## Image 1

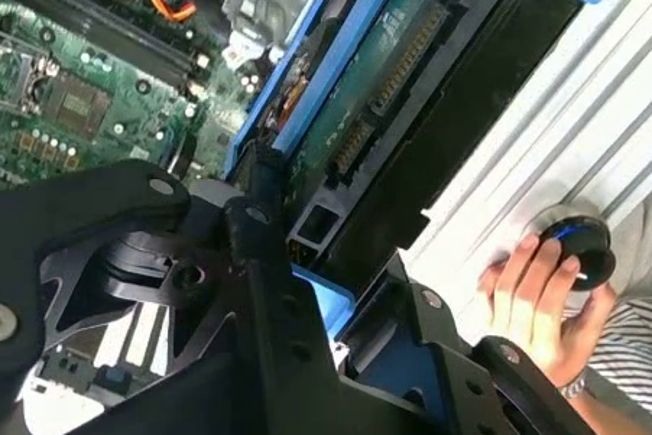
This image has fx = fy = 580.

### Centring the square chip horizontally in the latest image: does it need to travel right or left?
Right

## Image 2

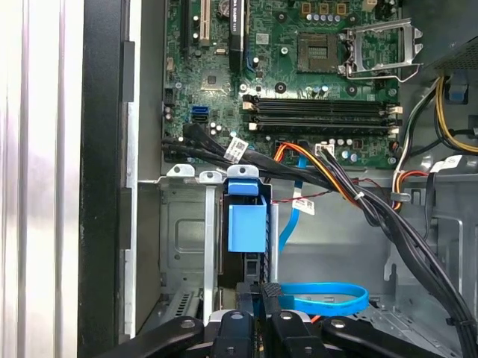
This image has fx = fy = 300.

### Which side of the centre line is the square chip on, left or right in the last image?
Right

